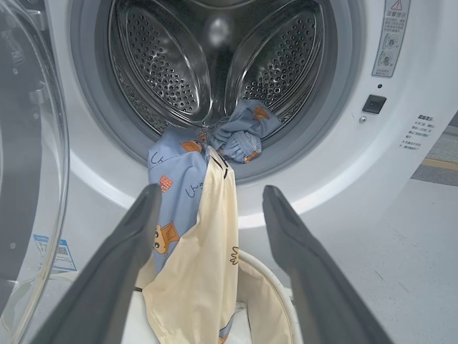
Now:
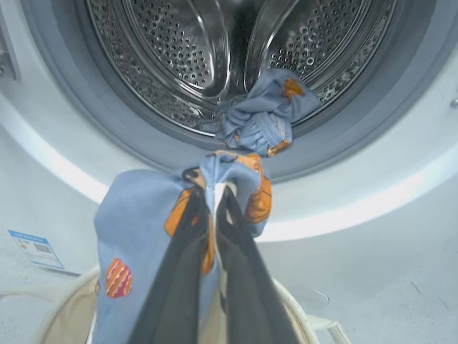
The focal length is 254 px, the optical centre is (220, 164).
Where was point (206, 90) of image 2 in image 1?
[193, 115]
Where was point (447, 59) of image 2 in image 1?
[351, 93]
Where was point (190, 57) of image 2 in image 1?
[179, 89]
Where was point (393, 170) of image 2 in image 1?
[331, 168]
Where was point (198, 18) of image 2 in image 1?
[185, 58]
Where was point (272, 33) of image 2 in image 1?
[245, 69]
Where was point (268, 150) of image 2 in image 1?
[244, 158]
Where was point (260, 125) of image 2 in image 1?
[238, 140]
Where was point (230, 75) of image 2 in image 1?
[212, 103]
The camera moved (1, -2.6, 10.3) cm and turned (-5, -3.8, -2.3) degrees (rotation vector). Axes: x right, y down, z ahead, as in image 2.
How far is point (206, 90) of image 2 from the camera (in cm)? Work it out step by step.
Match in image 1: (193, 115)
Lens distortion: small
With the camera's turn undone = (193, 115) rotated by (5, 3.8, 2.3) degrees = (212, 91)
Parallax in x = 212 − 206 = 6 px, too small to triangulate
Depth by eye ≈ 61.1 cm
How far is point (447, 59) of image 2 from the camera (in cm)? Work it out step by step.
Match in image 1: (351, 93)
Lens distortion: too large to triangulate
Depth by eye ≈ 18.6 cm
